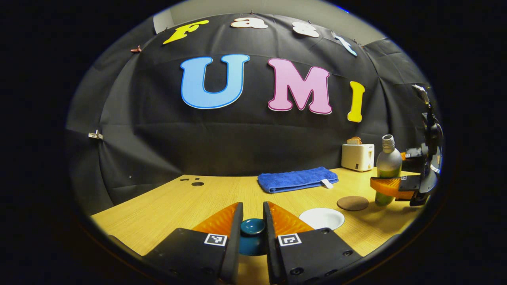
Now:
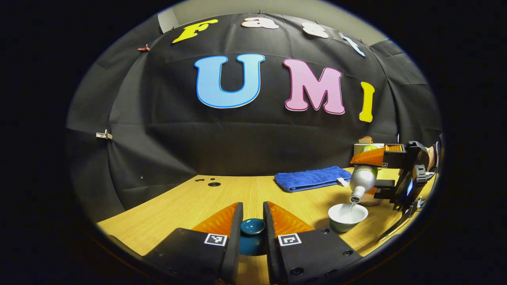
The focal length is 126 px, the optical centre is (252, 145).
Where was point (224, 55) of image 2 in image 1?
[210, 56]
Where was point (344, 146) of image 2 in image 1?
[331, 147]
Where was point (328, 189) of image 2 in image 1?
[311, 191]
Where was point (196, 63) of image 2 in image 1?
[182, 64]
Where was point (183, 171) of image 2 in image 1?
[169, 171]
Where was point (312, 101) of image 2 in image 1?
[297, 100]
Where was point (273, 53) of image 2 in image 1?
[259, 53]
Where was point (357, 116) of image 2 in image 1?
[345, 116]
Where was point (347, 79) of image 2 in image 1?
[336, 78]
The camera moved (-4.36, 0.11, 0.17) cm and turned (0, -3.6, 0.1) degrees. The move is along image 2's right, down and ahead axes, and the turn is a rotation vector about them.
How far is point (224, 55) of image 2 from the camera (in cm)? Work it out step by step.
Match in image 1: (210, 56)
Lens distortion: too large to triangulate
Depth by eye: about 45.0 cm
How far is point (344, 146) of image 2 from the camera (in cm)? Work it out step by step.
Match in image 1: (331, 147)
Lens distortion: too large to triangulate
Depth by eye: about 62.2 cm
